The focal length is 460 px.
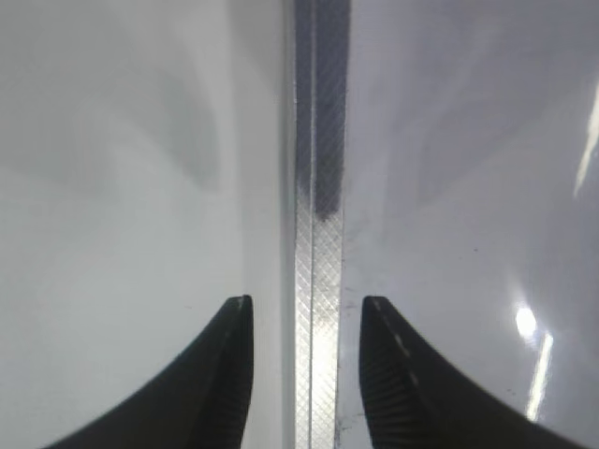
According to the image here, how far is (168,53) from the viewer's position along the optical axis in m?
0.127

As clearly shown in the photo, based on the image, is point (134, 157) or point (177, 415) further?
point (134, 157)

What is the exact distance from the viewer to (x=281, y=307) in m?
0.162

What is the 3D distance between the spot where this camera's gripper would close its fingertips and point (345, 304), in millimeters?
44

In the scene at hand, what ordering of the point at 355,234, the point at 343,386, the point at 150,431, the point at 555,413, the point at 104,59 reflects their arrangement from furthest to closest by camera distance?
the point at 555,413
the point at 343,386
the point at 355,234
the point at 104,59
the point at 150,431

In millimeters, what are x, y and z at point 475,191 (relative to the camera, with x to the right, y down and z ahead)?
(59, -6, 155)

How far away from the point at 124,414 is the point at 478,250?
0.430ft

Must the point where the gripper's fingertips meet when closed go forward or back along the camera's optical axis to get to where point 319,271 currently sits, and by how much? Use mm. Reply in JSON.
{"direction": "forward", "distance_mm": 36}

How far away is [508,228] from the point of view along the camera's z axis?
0.162 meters

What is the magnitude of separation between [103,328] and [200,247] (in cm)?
4.3

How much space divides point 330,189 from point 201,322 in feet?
0.210

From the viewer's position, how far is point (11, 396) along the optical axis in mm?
156

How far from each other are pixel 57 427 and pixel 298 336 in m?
0.090

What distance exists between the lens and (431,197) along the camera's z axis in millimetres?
153

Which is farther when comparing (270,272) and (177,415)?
(270,272)

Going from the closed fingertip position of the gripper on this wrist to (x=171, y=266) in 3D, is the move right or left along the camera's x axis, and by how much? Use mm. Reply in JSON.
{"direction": "left", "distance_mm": 44}

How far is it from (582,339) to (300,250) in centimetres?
12.5

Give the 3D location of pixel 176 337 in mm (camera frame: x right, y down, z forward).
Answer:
(-42, 44, 159)

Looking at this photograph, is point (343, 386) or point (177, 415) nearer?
point (177, 415)

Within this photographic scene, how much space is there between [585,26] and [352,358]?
13.3 cm

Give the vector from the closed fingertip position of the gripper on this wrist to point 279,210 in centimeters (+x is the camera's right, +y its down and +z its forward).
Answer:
(-0.9, -3.1, 2.8)

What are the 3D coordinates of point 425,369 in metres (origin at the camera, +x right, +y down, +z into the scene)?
(0.022, 0.029, 0.083)

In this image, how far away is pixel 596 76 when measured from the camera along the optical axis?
0.147 m

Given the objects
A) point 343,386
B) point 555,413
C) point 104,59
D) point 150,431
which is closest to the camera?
point 150,431

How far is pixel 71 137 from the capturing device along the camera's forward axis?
0.427 feet

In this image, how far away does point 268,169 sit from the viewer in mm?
143

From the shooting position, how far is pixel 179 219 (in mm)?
144
